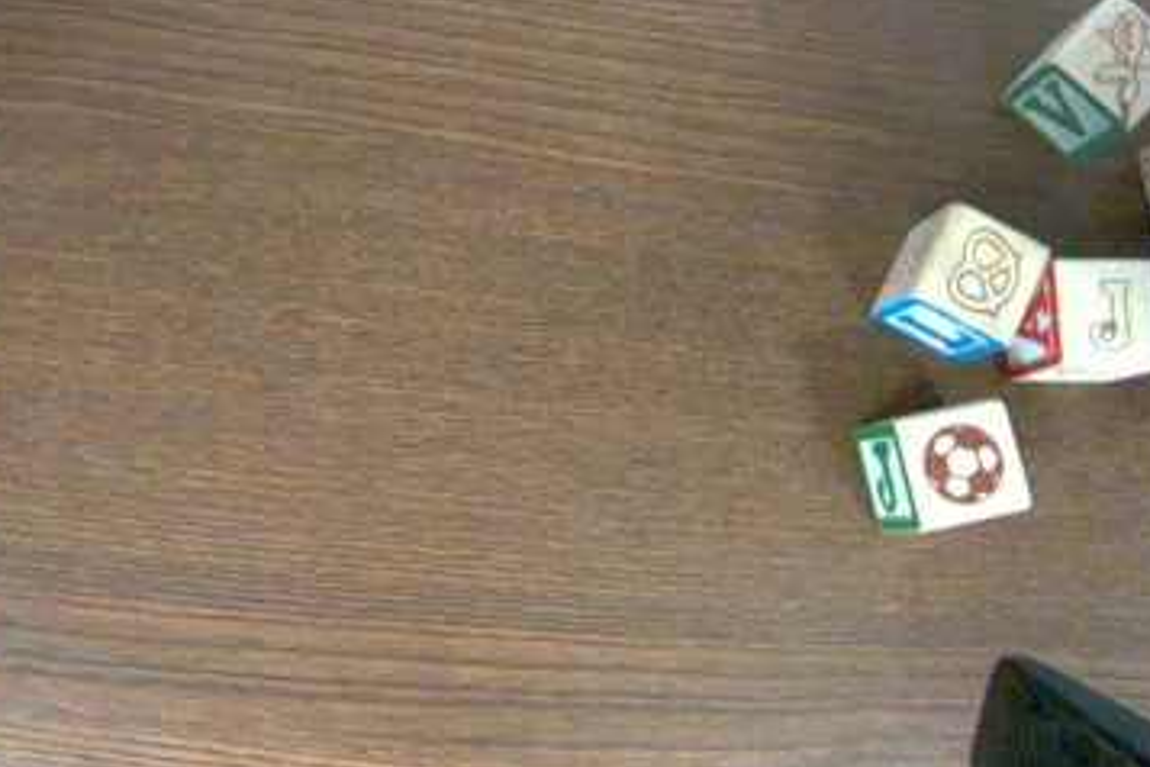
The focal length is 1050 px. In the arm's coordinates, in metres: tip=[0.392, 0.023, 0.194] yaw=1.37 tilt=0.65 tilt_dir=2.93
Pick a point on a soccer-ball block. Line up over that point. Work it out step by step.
Soccer-ball block: pixel (939, 459)
Spot straight below the gripper: (461, 614)
Offset right in the image ≈ 0.125 m
Offset up in the image ≈ 0.042 m
Image right, in the arm's axes = (cos(yaw), sin(yaw)) = (cos(1.37), sin(1.37)) = (0.199, 0.980)
Image up, in the arm's axes = (-sin(yaw), cos(yaw)) = (-0.980, 0.199)
Move = offset right × image right + offset up × image up = 0.125 × (0.199, 0.980) + 0.042 × (-0.980, 0.199) = (-0.016, 0.131) m
Target = tip + move = (0.392, 0.023) + (-0.016, 0.131) = (0.376, 0.154) m
Length of the move = √((-0.016)² + 0.131²) = 0.132 m
Lined up to begin with (within 0.02 m)? 0.132 ≥ 0.02, so no
